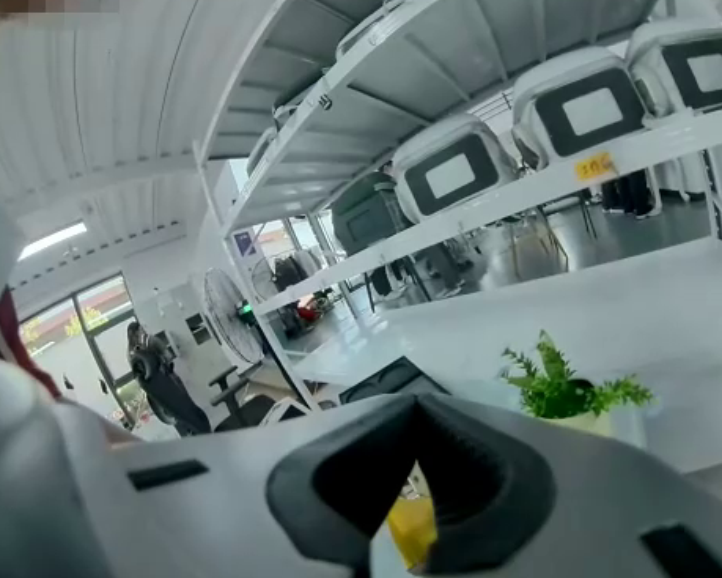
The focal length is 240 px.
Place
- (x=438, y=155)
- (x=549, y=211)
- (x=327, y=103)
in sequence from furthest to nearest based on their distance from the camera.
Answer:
(x=549, y=211), (x=438, y=155), (x=327, y=103)

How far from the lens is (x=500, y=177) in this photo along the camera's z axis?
0.478 metres

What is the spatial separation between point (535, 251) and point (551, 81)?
8.669ft

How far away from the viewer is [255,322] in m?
1.775

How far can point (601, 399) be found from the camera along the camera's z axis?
176 mm

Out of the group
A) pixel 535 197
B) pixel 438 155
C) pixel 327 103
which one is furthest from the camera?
pixel 438 155

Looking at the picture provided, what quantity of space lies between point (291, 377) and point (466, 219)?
48.19 inches

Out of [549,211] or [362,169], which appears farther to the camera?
[549,211]

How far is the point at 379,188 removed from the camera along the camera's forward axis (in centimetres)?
73.3

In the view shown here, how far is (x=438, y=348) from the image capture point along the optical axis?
76.5cm

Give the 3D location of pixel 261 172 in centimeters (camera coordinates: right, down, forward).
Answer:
(-34.1, -37.6, 73.7)

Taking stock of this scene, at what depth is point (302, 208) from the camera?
141.1cm

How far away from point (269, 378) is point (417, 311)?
2.460 metres

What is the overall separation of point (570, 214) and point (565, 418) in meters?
3.666

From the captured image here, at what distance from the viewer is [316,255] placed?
520.8cm

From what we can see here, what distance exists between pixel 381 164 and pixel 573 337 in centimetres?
109.6

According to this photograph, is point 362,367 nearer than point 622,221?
Yes

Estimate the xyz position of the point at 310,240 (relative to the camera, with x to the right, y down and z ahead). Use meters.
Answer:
(-1.194, -1.126, 5.563)

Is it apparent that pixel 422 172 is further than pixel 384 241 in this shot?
Yes

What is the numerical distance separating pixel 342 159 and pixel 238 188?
14.783ft

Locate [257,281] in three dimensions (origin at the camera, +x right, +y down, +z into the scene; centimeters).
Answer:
(-188.7, -12.9, 429.8)

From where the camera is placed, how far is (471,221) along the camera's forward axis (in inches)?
14.91

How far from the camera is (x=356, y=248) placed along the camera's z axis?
87.5cm
